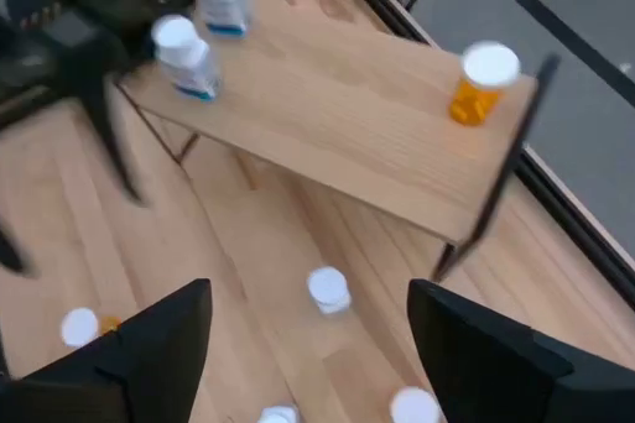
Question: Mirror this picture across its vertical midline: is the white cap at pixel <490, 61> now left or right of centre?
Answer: left

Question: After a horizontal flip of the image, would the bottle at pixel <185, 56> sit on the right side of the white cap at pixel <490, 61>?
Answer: yes

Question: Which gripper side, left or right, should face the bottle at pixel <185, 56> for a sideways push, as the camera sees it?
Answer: left

